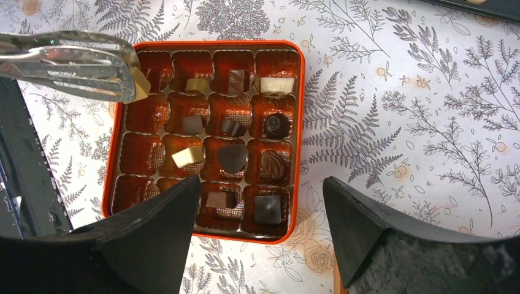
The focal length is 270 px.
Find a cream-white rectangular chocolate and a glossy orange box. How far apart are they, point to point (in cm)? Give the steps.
Cream-white rectangular chocolate: at (188, 156), depth ≈ 26.6 cm
Glossy orange box: at (148, 138), depth ≈ 28.2 cm
Gap in the image plane ≈ 5.1 cm
Depth gap = 28.2 − 26.6 = 1.6 cm
Straight-line distance = √(gap in the image plane² + depth gap²) = √(5.1² + 1.6²) = 5.3 cm
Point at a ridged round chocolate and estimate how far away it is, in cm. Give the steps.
Position in the image: (273, 166)
Opposite edges: (273, 151), (273, 178)
Size in the image = 178 − 151 = 27 px
Physical size ≈ 2.8 cm
Distance from the camera = focal length × physical size ÷ size in the image = 270 × 2.8 ÷ 27 = 28.0 cm
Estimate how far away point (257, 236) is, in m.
0.233
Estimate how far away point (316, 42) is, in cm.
30.0
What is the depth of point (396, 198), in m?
0.266
